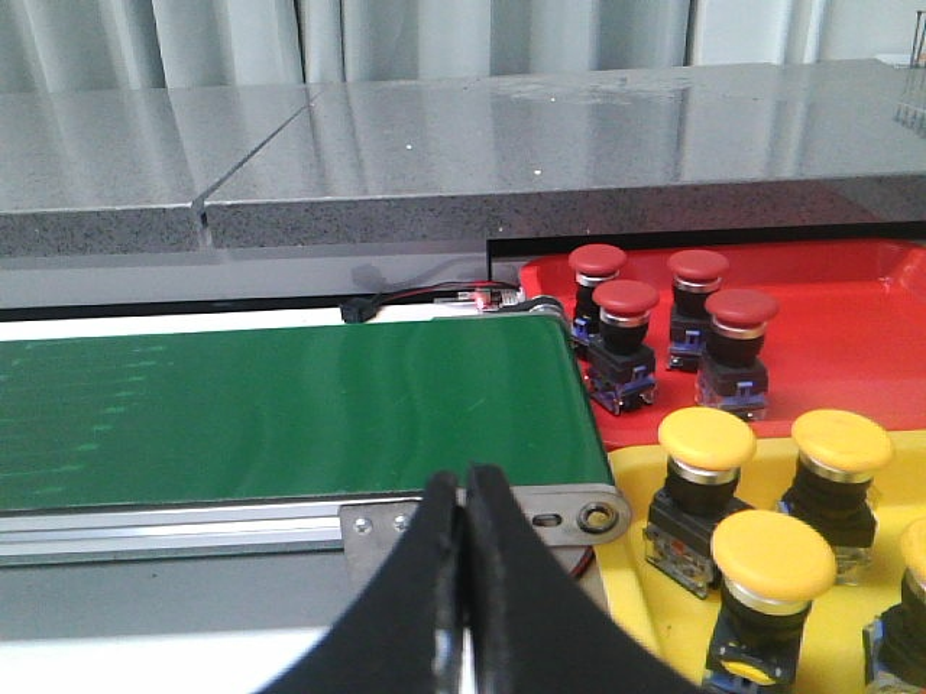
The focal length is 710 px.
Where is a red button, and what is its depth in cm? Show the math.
Position in the image: (593, 259)
Edges: (569, 260), (625, 260)
Apparent size = 625 - 569 = 56 px
Physical size ~ 3.6 cm
Distance from the camera = focal length * physical size / apparent size = 710 * 3.6 / 56 = 45.6 cm
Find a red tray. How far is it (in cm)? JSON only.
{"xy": [844, 347], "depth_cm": 50.2}
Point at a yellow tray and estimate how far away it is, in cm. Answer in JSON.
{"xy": [673, 622], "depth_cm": 30.6}
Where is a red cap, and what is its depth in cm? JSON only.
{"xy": [734, 307], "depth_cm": 39.4}
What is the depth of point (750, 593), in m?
0.232
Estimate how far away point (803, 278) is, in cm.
58.5
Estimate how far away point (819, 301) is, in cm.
56.7
